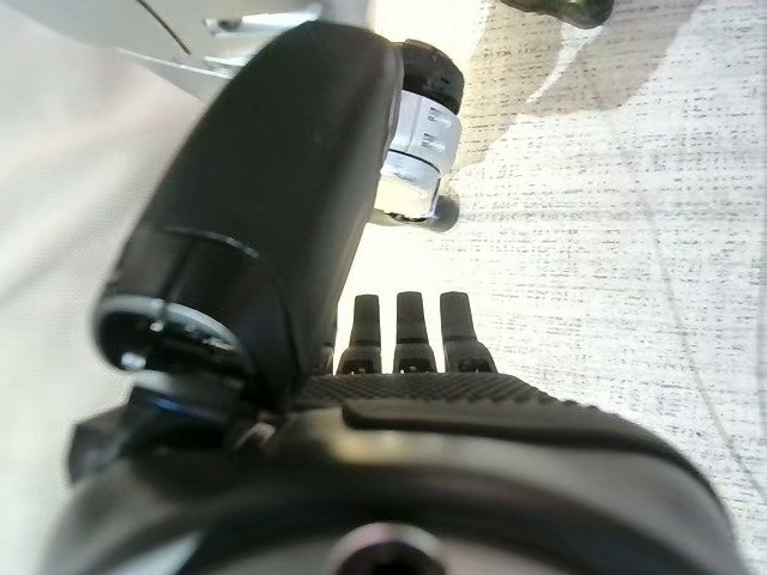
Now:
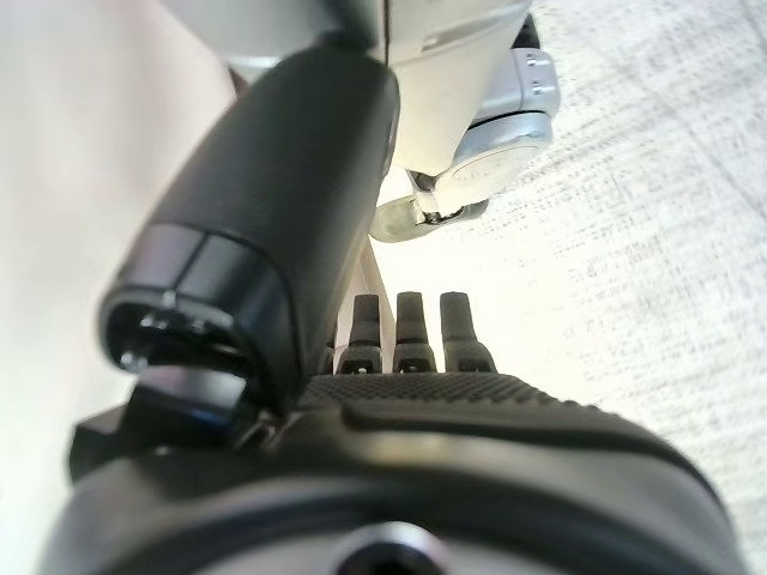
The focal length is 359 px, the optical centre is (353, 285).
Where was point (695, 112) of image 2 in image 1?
[670, 223]
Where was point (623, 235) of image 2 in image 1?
[552, 305]
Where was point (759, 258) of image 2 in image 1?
[660, 380]
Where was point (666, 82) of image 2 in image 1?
[659, 184]
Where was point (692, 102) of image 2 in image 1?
[672, 213]
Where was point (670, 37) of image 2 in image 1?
[684, 143]
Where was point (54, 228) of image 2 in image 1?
[22, 74]
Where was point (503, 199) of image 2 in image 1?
[467, 227]
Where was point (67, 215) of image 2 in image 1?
[37, 67]
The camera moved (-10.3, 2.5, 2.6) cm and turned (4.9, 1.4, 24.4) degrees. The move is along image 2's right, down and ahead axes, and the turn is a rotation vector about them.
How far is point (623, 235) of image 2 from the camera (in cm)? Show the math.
Match in image 1: (552, 305)
Lens distortion: small
Corrected for the turn = (552, 305) rotated by (-4.9, -1.4, -24.4) degrees = (538, 253)
Shift in x = 538 - 623 = -85 px
Pixels from centre = 538 - 353 = 185 px
Depth = (focal length · move right - pixels from centre · move ahead) / shift = (359 · (-10.3) - 185 · 2.6) / (-85) = (-3697.7 - 481) / (-85) = -4178.7 / (-85) = 49.2 cm
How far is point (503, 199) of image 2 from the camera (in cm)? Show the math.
Match in image 1: (467, 227)
Lens distortion: small
Corrected for the turn = (467, 227) rotated by (-4.9, -1.4, -24.4) degrees = (429, 219)
Shift in x = 429 - 503 = -74 px
Pixels from centre = 429 - 353 = 76 px
Depth = (focal length · move right - pixels from centre · move ahead) / shift = (359 · (-10.3) - 76 · 2.6) / (-74) = (-3697.7 - 197.6) / (-74) = -3895.3 / (-74) = 52.6 cm
